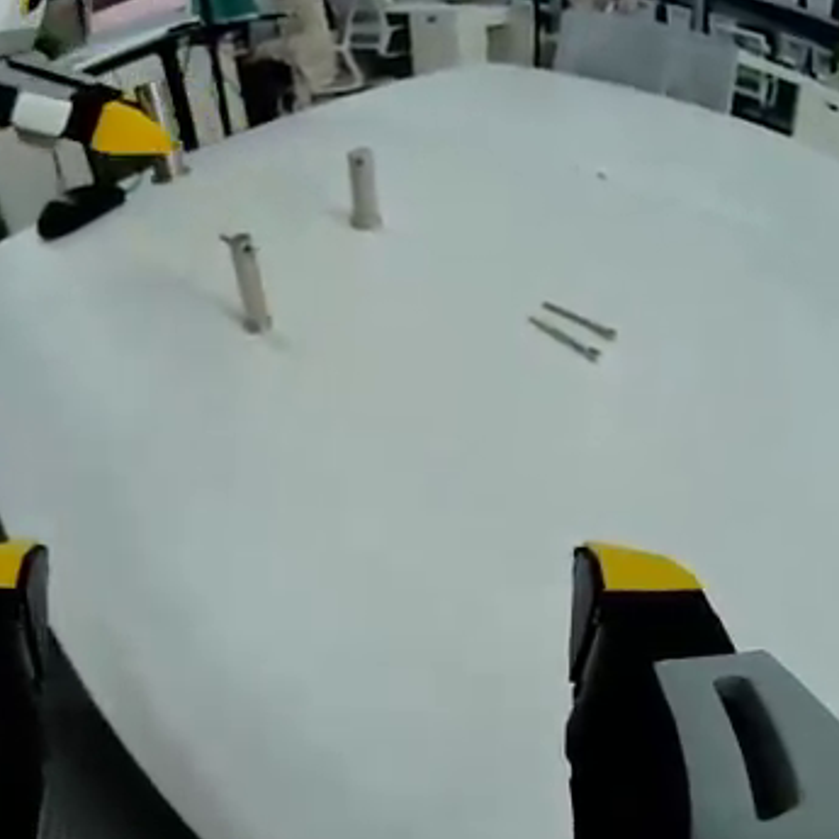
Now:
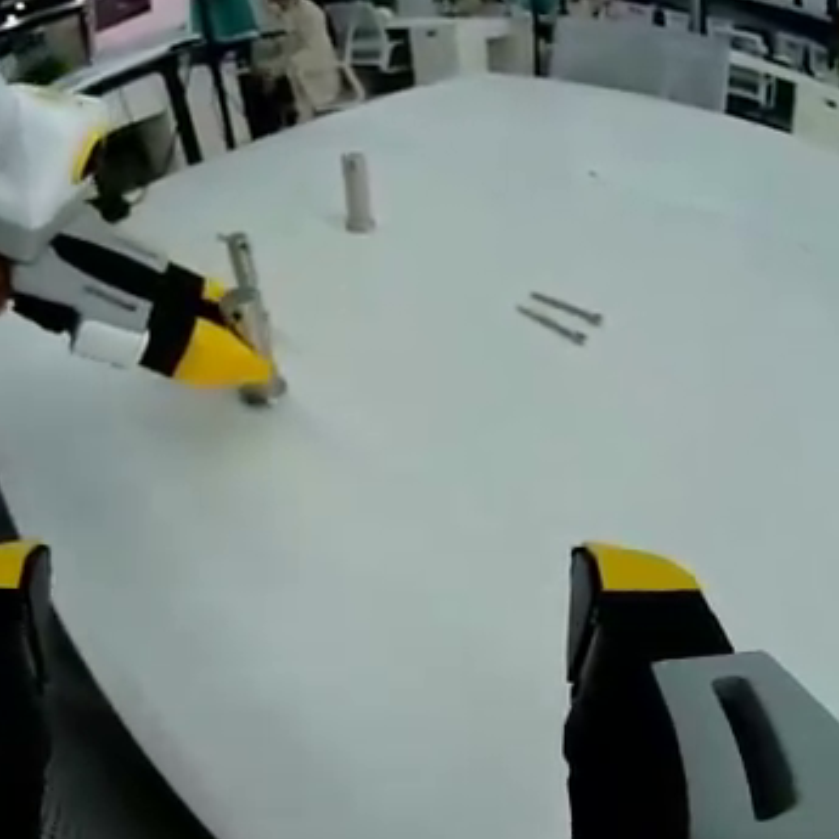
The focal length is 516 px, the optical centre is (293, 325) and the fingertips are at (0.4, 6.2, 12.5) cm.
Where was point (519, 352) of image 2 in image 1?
[528, 362]
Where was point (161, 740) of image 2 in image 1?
[157, 741]
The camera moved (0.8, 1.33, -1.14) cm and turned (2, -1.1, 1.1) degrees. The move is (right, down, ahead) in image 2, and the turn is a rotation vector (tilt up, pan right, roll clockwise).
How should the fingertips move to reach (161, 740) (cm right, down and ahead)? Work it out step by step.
In image 1: (157, 741)
Lens distortion: too large to triangulate
Depth ≈ 13.6 cm
Right of the camera ≈ -4.7 cm
Down from the camera ≈ 14.9 cm
From the fingertips = (right, down, depth) - fingertips = (-4.7, 14.9, 13.6) - (0.4, 6.2, 12.5) = (-5.1, 8.7, 1.1) cm
Between the fingers? no
